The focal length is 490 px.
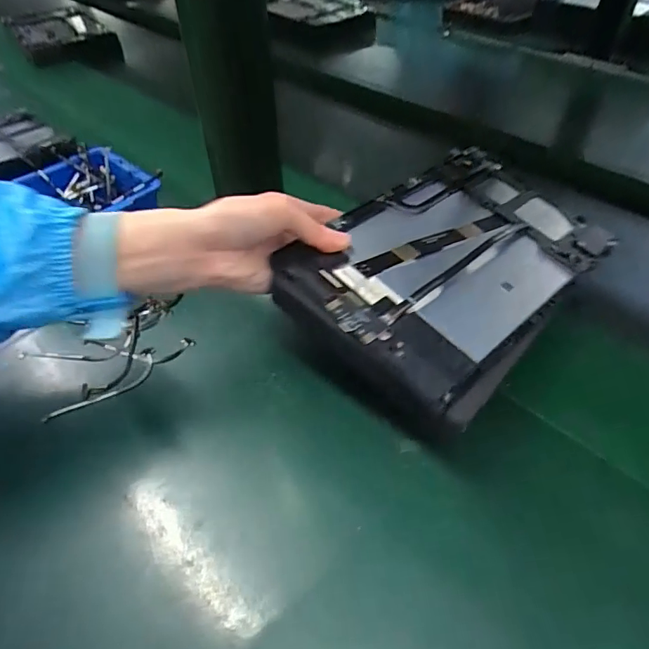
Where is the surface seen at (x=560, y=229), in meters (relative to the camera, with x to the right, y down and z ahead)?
(0.190, -0.076, 0.397)

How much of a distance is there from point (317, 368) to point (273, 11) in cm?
96.9

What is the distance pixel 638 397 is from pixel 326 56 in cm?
83.5

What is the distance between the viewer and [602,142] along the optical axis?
0.80 metres

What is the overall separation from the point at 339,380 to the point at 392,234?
0.394ft

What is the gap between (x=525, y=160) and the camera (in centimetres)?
60.3

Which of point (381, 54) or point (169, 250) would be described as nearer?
point (169, 250)

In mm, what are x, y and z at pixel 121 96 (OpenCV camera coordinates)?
(-350, -392, 850)

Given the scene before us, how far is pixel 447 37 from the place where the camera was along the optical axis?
0.92 meters

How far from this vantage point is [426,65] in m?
0.95

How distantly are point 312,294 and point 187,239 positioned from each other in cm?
8.3

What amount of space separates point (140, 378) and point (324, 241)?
0.17 m

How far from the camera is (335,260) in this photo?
34.0 centimetres

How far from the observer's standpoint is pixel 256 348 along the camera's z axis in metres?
0.37

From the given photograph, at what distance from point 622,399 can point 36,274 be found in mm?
367

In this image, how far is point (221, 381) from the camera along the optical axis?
1.199ft

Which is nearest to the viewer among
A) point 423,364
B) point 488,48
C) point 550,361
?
point 423,364

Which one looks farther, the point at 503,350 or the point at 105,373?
the point at 105,373

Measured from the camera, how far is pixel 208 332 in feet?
1.28

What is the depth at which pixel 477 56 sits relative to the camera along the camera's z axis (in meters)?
0.90

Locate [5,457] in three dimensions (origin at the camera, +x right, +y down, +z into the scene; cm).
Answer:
(-21.3, 8.9, 32.9)

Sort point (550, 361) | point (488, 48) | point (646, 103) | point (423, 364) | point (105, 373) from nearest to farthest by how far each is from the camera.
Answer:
point (423, 364), point (550, 361), point (105, 373), point (646, 103), point (488, 48)

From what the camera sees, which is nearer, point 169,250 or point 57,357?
point 169,250
